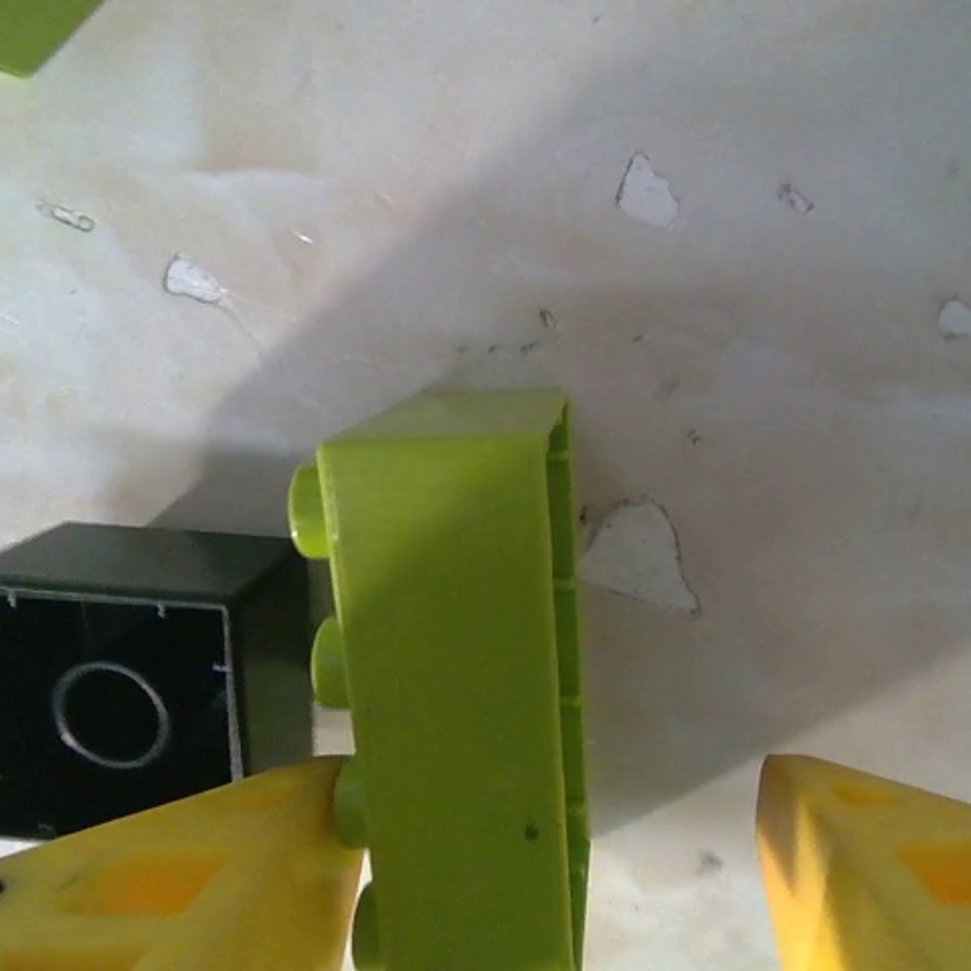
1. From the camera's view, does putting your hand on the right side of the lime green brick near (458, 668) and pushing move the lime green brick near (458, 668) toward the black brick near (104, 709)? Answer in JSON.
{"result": "yes"}
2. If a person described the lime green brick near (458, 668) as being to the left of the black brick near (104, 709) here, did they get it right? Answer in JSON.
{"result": "no"}
